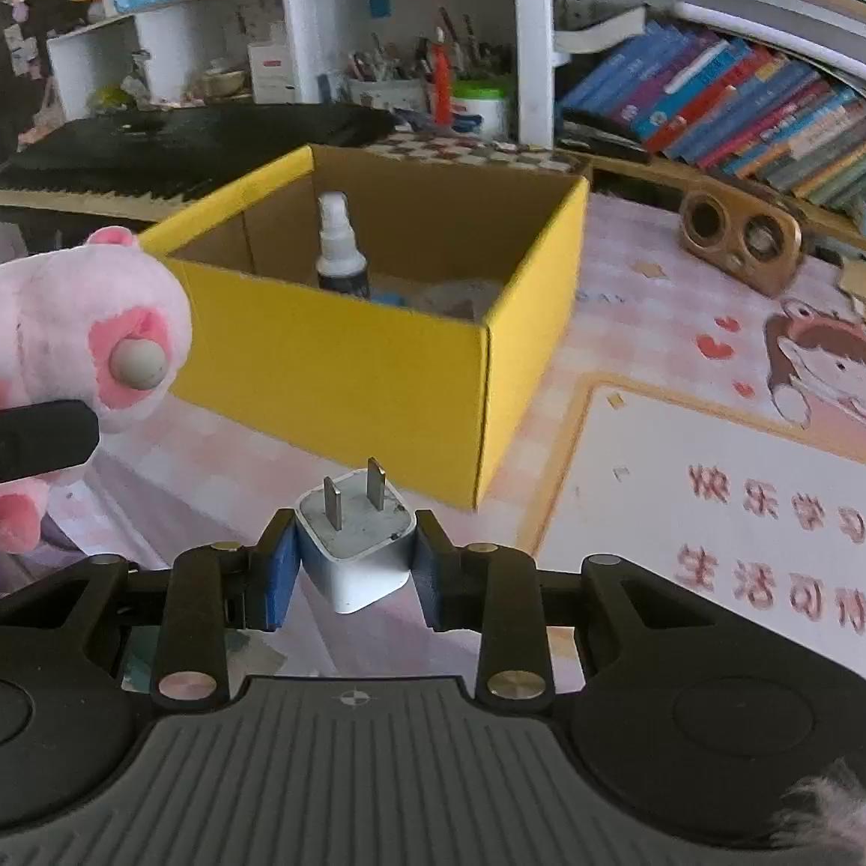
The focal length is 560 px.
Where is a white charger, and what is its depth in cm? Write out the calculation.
Pixel: (357, 536)
Endpoints: (325, 479), (389, 595)
Size in pixels = sqrt((389 - 325)^2 + (595 - 479)^2) = 132 px
True size ≈ 3.2 cm
Distance from the camera = focal length * true size / size in pixels = 560 * 3.2 / 132 = 13.6 cm
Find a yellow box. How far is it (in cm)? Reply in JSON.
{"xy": [371, 371], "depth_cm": 26.5}
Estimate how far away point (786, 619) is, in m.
0.208
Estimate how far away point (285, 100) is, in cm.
90.4
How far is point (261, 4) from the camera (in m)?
1.009
